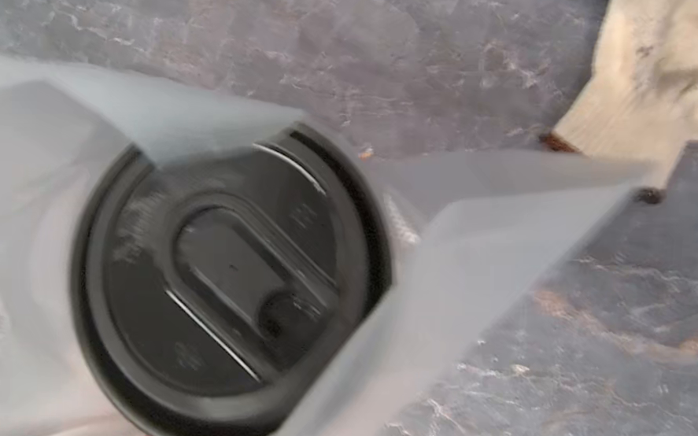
Q: distance the spot at pixel x=677, y=149 and the spot at pixel x=312, y=20
Measure in cm. Digits only.
A: 22.8
Q: How far do you reckon the spot at pixel x=619, y=2 is from the spot at pixel x=162, y=20? Measure in cm. Digits only.
A: 28.2
Q: how far is the spot at pixel x=644, y=249 from the spot at pixel x=634, y=245 in real life
Measure in cm. Digits only.
A: 0.5
Q: Is the spot at pixel x=162, y=20 less than 50 centimetres out from the lens? Yes or no?
A: Yes
Q: The spot at pixel x=312, y=20 is how far from the camera? Measure in cm. Digits only.
A: 34.4
